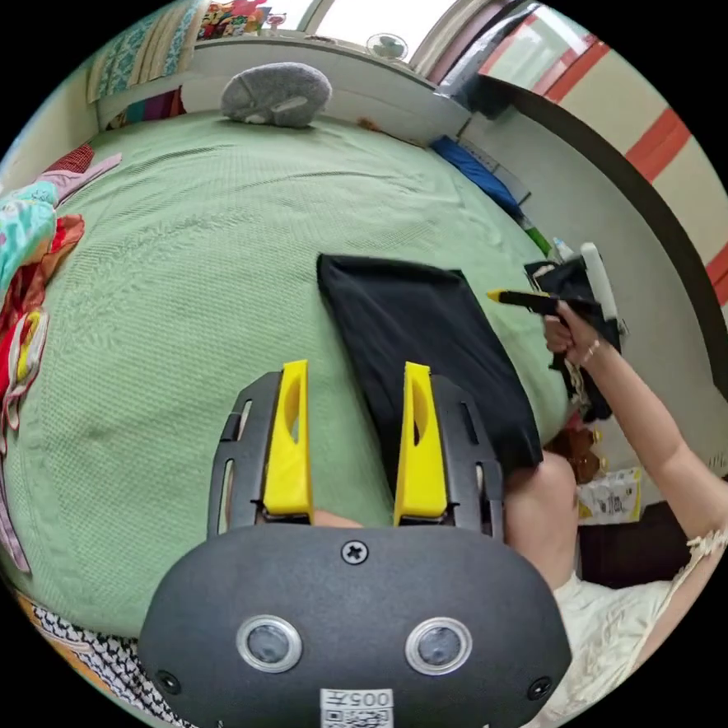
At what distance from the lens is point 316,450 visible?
0.227 meters

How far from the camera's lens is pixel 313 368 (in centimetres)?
25.4

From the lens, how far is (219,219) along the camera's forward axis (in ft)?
0.940

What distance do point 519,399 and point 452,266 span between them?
0.302m

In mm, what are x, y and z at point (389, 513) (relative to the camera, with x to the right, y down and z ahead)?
(30, 171, 231)

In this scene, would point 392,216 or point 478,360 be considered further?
point 392,216

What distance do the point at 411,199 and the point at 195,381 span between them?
0.660 meters

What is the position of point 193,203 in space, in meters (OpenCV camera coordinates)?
(-0.298, -0.291, 0.286)

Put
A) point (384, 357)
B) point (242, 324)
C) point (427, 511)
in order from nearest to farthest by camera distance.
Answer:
point (427, 511), point (242, 324), point (384, 357)

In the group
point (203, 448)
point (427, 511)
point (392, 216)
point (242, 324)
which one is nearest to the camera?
point (427, 511)

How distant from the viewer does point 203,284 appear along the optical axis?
23.6 cm

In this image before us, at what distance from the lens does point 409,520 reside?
0.060 meters

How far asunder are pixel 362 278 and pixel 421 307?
103 mm

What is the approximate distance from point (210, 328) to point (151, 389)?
92 millimetres

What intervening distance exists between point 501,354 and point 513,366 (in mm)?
34

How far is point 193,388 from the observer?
0.193 meters

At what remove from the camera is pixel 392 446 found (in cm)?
24.8

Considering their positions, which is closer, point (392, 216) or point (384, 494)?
point (384, 494)

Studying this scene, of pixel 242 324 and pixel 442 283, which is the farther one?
pixel 442 283

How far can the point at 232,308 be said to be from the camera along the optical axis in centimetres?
24.0

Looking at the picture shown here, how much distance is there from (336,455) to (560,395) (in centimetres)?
57.5

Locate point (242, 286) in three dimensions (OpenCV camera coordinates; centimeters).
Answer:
(-14.9, -9.8, 25.5)

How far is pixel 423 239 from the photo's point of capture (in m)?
0.462
